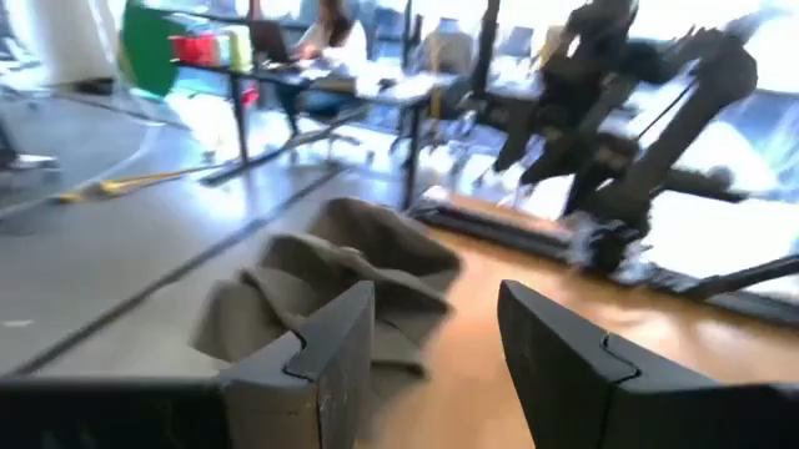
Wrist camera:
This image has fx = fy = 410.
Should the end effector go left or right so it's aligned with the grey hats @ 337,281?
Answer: left
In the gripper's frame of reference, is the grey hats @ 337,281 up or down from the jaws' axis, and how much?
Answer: 120 mm down
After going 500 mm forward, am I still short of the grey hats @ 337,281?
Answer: No
